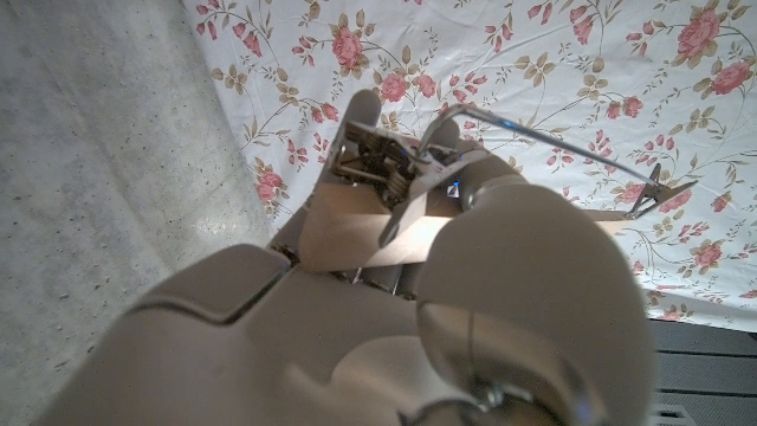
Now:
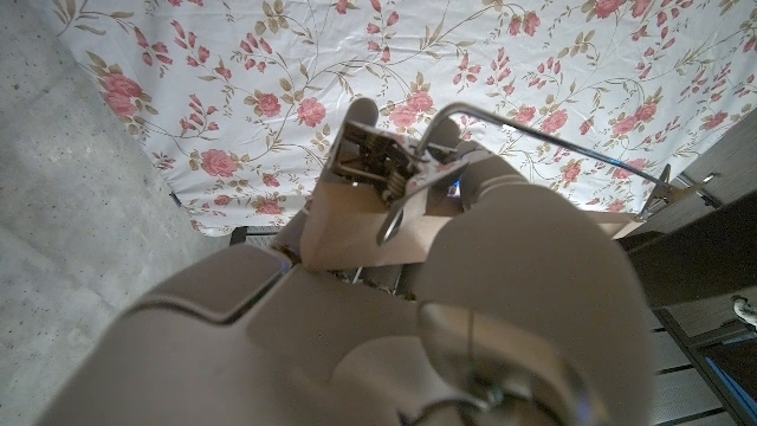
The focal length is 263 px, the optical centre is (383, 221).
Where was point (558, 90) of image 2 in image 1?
[675, 165]
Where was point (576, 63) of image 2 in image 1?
[695, 138]
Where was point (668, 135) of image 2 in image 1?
out of view
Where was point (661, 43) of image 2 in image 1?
out of view
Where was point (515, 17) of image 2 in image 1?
[613, 103]
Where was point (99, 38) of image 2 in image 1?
[265, 148]
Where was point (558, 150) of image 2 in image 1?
[685, 229]
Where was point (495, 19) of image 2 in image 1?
[590, 107]
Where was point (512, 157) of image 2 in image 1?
[622, 237]
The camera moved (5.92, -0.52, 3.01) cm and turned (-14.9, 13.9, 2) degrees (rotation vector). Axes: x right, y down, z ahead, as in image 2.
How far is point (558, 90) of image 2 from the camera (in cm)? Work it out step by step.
Match in image 1: (675, 165)
Lens distortion: small, but non-square pixels can throw off triangulation
Depth ~ 60.8 cm
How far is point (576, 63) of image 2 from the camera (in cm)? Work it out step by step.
Match in image 1: (695, 138)
Lens distortion: small, but non-square pixels can throw off triangulation
Depth ~ 56.6 cm
